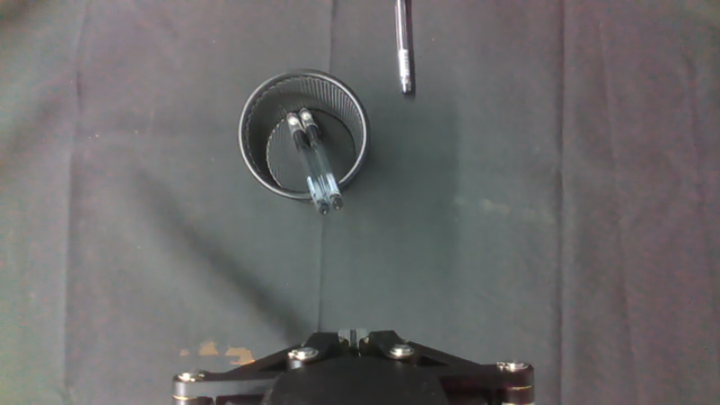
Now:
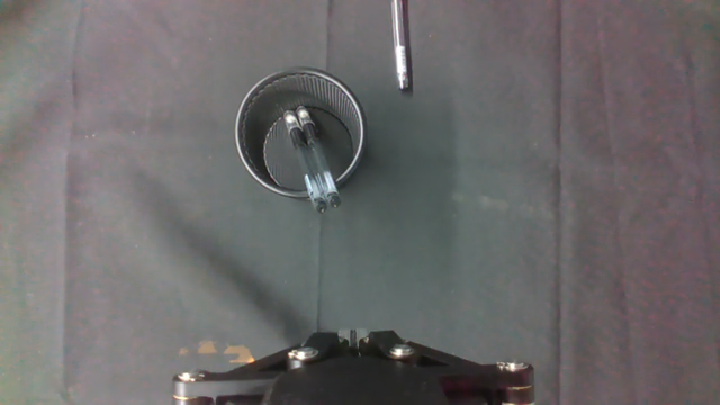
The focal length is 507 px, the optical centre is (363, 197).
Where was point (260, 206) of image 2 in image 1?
[262, 208]
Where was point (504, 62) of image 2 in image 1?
[506, 66]
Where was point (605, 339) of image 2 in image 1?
[606, 343]
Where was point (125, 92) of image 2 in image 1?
[128, 93]
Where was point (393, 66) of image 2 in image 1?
[396, 70]
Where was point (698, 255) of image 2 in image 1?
[699, 260]
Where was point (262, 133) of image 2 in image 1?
[265, 135]
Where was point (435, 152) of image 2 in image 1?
[437, 155]
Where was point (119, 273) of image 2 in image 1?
[121, 274]
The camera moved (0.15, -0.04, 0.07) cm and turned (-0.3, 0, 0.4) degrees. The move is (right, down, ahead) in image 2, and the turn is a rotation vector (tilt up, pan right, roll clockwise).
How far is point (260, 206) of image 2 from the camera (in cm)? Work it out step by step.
In image 1: (262, 208)
Lens distortion: small
Corrected for the turn = (262, 208) rotated by (0.3, 0, -0.4) degrees = (262, 206)
Shift in x = 262 - 260 = 2 px, too small to triangulate
Depth by eye ~ 43.2 cm
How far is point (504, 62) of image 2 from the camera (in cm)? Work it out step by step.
In image 1: (506, 66)
Lens distortion: small
Corrected for the turn = (506, 66) rotated by (0.3, 0, -0.4) degrees = (505, 62)
Shift in x = 505 - 504 = 1 px, too small to triangulate
Depth by eye ~ 45.1 cm
